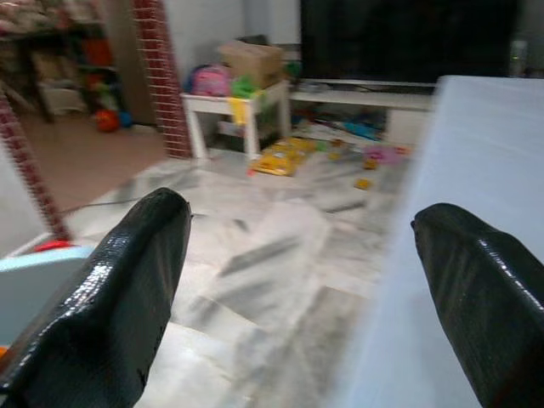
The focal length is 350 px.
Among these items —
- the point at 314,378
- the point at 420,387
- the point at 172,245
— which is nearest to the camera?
the point at 172,245

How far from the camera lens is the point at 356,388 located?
0.17 meters

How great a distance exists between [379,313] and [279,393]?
80.3 cm

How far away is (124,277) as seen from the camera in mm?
63

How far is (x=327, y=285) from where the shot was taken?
1.18 meters

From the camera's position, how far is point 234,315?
1094 mm

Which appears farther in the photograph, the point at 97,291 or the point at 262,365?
the point at 262,365

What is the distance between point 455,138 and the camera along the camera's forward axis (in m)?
0.42

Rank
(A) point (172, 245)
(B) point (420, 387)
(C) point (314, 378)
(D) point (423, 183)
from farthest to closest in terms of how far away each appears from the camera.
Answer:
(C) point (314, 378) → (D) point (423, 183) → (B) point (420, 387) → (A) point (172, 245)

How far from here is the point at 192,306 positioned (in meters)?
1.14

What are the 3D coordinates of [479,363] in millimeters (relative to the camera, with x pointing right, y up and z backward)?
(44, -34, -72)

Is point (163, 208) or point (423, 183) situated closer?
point (163, 208)

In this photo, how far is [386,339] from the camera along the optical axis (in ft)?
0.64

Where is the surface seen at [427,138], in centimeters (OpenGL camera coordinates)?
(20.0, 8.1, -43.7)

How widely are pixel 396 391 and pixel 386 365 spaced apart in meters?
0.02

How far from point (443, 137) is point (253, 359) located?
2.619 ft

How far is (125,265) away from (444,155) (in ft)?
1.31

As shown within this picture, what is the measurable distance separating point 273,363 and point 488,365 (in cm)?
97.8

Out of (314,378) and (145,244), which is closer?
(145,244)

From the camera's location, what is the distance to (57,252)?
429 millimetres

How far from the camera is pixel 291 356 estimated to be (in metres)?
0.97

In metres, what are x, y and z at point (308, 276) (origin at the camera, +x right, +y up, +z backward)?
(0.132, -0.265, -1.217)

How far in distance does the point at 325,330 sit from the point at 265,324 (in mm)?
182
